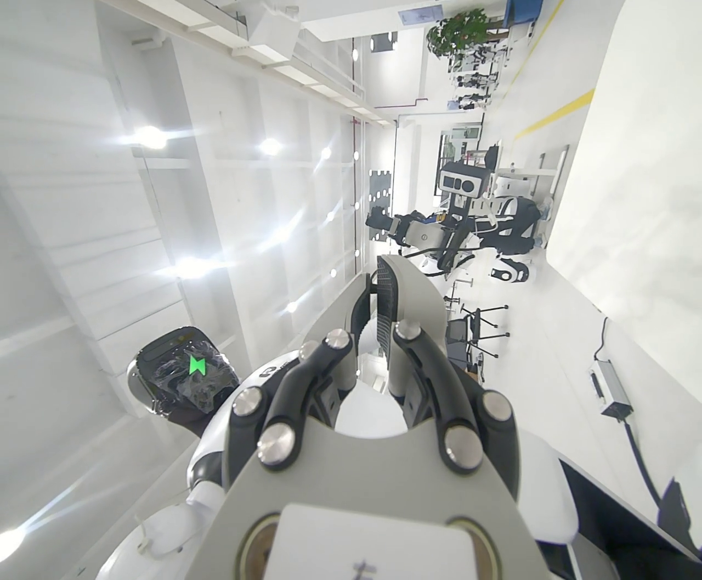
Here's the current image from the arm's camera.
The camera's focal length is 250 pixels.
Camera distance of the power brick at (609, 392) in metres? 1.2
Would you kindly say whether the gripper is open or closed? The gripper looks closed, or very nearly so, with its two fingers brought together.
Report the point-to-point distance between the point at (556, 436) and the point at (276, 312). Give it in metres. 5.5
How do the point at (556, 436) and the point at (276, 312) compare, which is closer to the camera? point at (556, 436)
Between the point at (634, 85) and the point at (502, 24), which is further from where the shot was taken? point at (502, 24)
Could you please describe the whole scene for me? This is a sideways view of a large, bright indoor space with white walls and lights on the ceiling. A grey and black robot gripper fills the lower middle, and other robotic equipment, dark chairs and a green leafy plant can be seen farther away. A white surface is on the right, with a power adapter and its cables below it.
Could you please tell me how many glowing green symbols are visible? There is one glowing green symbol, on a dark, glossy, rounded surface.
